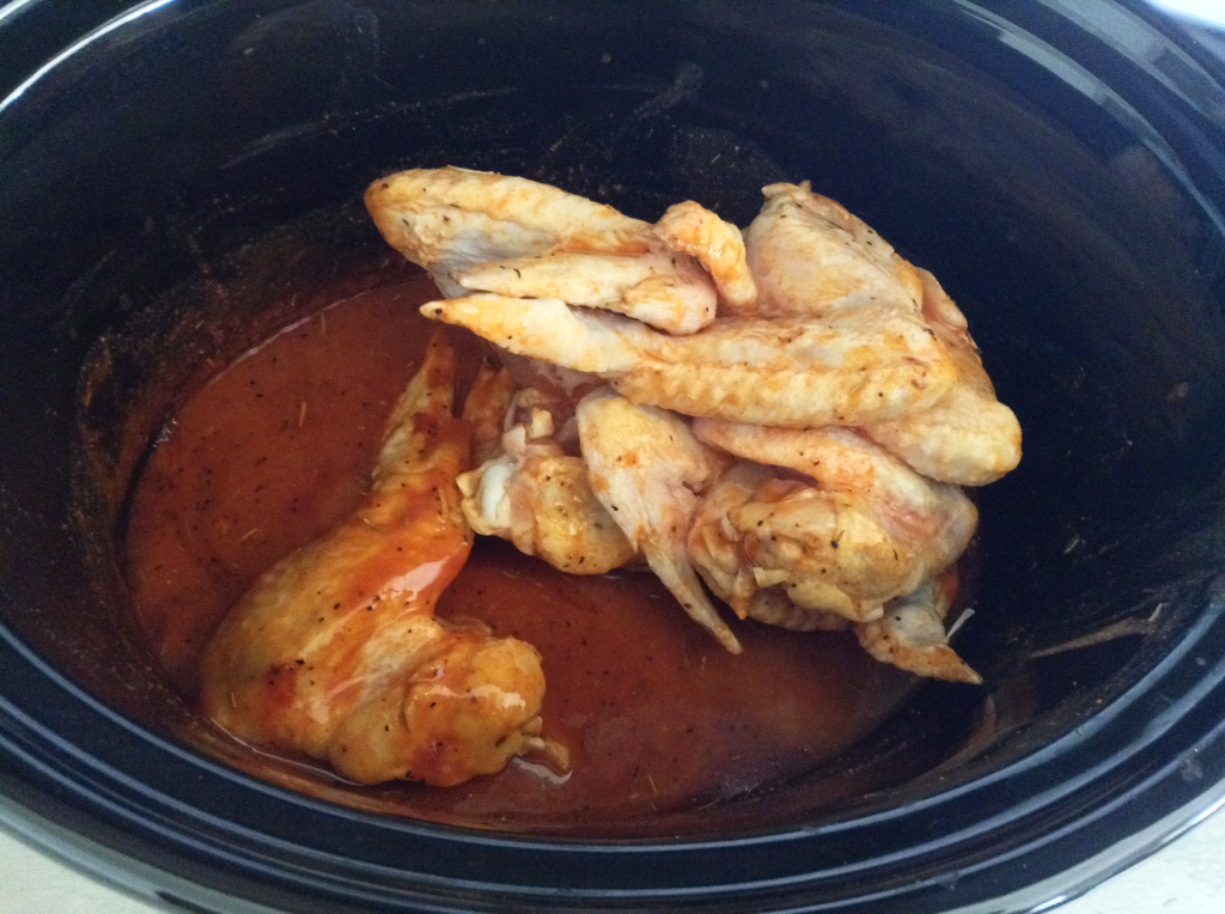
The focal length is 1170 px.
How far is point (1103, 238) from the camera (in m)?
0.322
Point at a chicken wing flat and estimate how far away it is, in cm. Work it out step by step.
Location: (730, 360)
Endpoints: (421, 312), (955, 383)
Span in the image = √((955 - 421)² + (383 - 312)²) = 539 px
Actual span ≈ 14.0 cm
Distance = focal length · actual span / span in the image = 1170 · 14.0 / 539 = 30.4 cm
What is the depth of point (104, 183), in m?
0.321
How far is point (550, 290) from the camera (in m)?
0.309
